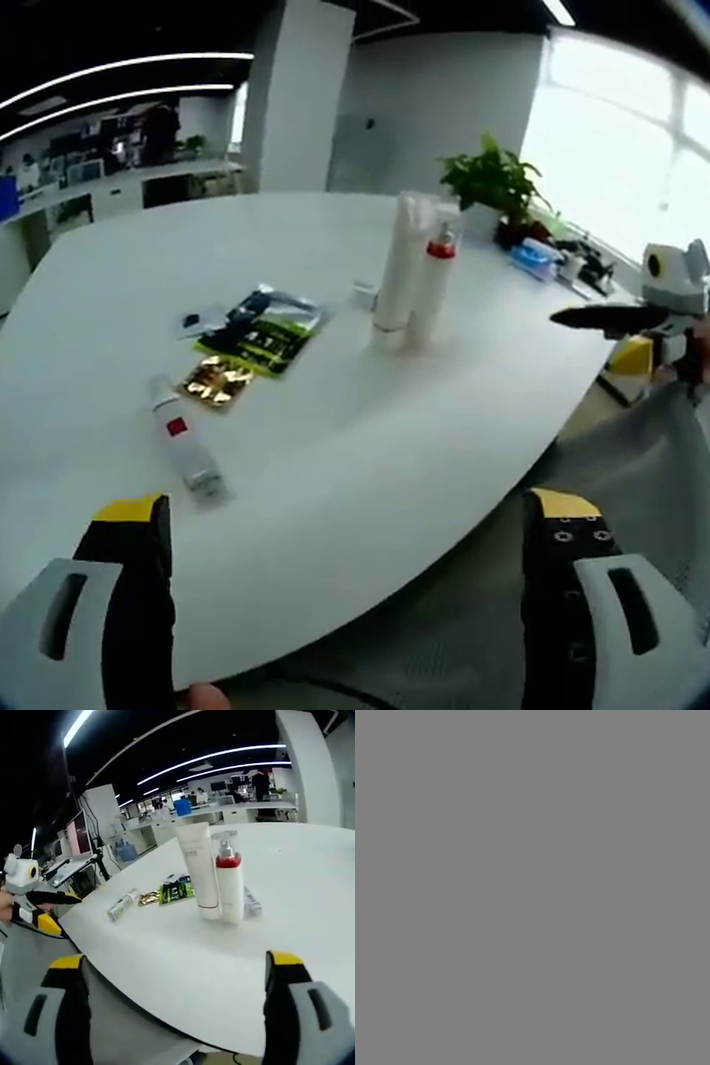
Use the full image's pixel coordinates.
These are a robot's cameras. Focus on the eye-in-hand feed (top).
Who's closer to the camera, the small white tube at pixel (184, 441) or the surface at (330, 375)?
The small white tube at pixel (184, 441).

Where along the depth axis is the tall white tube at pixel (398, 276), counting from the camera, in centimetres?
~31 cm.

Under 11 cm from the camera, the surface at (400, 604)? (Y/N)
N.

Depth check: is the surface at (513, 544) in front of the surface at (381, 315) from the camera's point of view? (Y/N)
Y.

